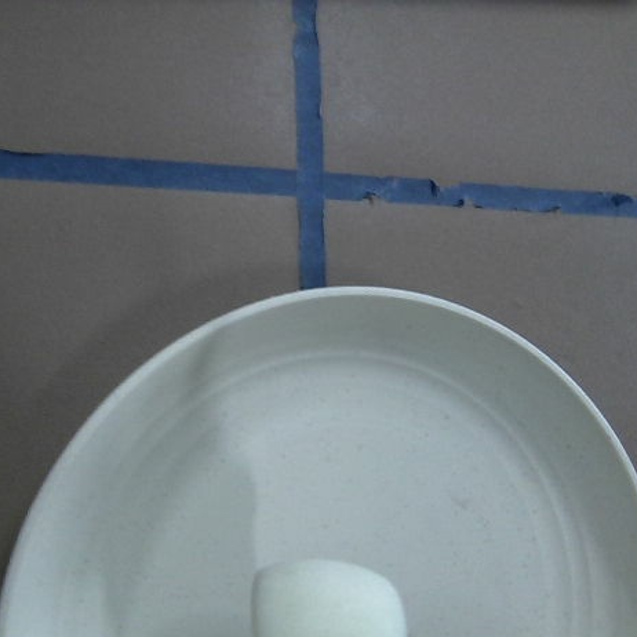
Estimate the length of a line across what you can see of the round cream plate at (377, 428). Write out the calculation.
Real size ≈ 18.6 cm
Opposite edges: (50, 474), (634, 474)
Size in the image = 634 − 50 = 584 px
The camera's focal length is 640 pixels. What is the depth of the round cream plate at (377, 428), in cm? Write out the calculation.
Depth = focal length × real size ÷ size in the image = 640 × 18.6 ÷ 584 = 20.4 cm
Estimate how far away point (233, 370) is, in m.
0.200
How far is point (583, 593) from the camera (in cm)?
22.4
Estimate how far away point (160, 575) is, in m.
0.195
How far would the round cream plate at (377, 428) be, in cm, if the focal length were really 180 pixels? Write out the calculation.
Depth = focal length × real size ÷ size in the image = 180 × 18.6 ÷ 584 = 5.7 cm
